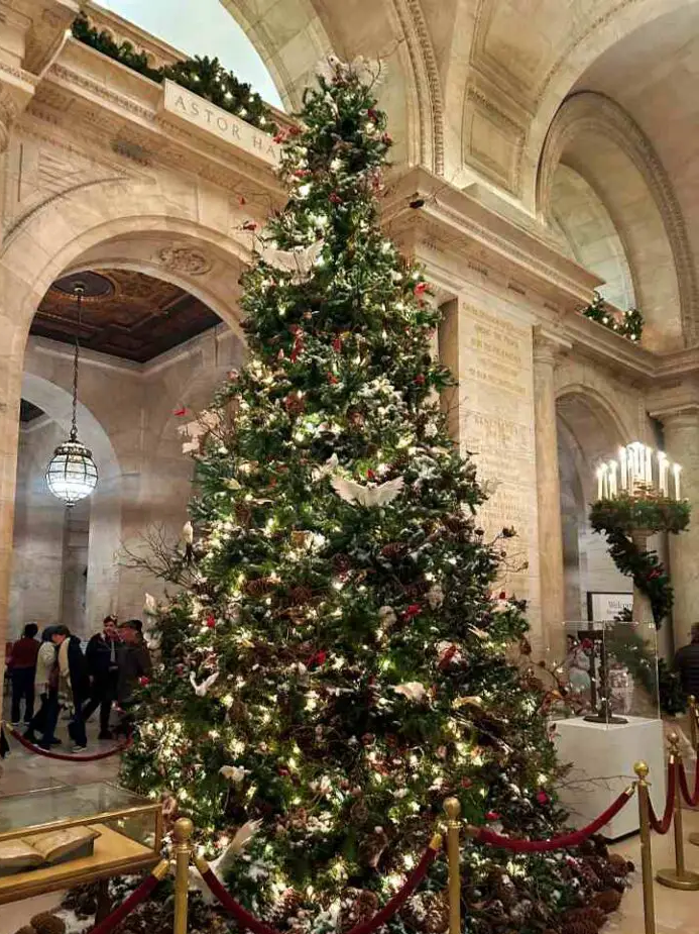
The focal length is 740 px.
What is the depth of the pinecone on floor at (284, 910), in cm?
352.0
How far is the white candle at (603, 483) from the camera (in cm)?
799.2
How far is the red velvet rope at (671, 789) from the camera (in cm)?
377.3
